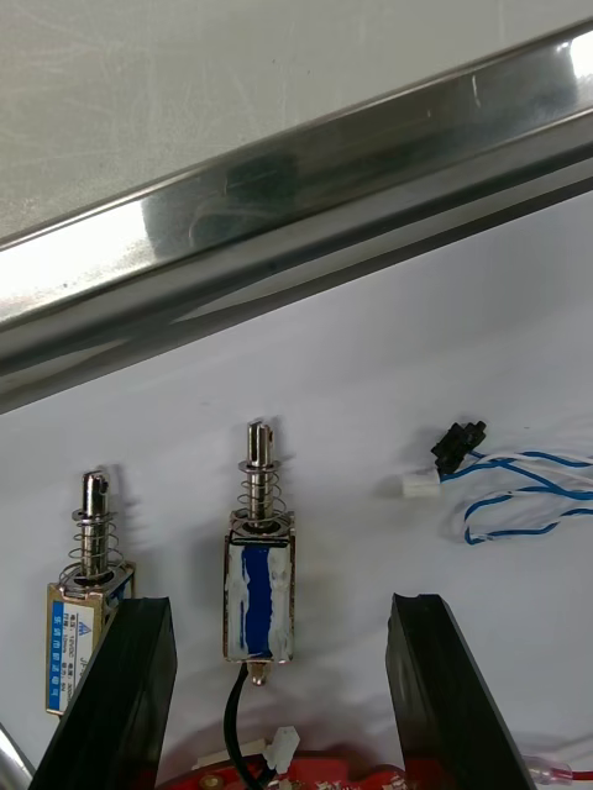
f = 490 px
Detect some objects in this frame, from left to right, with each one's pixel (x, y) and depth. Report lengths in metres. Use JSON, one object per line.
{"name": "metal solenoid", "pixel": [89, 589], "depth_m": 0.103}
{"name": "metal frame", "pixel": [258, 227], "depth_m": 0.072}
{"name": "metal solenoid", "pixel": [260, 546], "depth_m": 0.105}
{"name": "blue white wire cable", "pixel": [546, 472], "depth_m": 0.118}

